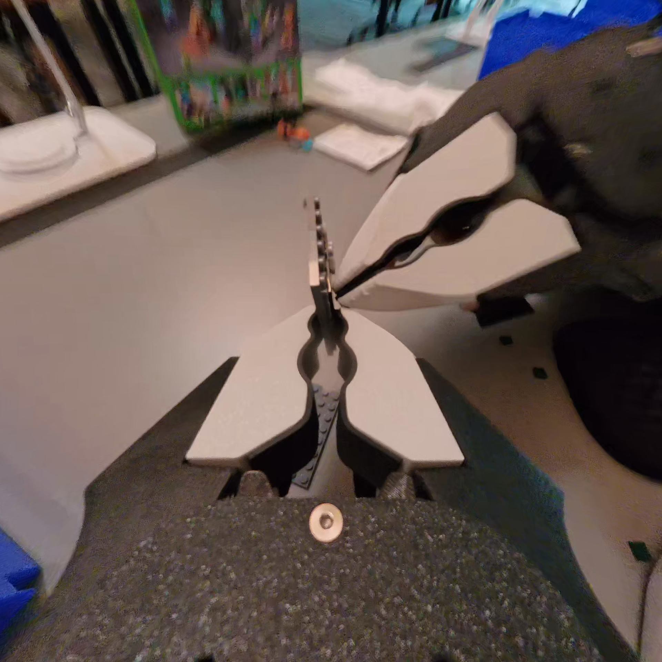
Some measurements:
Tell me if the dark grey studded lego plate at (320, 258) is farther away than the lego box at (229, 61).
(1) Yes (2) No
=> 2
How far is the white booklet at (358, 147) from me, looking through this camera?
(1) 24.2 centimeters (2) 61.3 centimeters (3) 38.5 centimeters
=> 3
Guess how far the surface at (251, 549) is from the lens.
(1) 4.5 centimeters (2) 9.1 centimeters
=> 1
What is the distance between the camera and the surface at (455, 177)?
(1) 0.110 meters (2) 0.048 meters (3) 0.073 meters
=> 1
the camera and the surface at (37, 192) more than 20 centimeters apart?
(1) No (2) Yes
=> 2
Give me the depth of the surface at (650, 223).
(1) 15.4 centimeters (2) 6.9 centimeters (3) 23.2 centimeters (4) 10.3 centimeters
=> 4
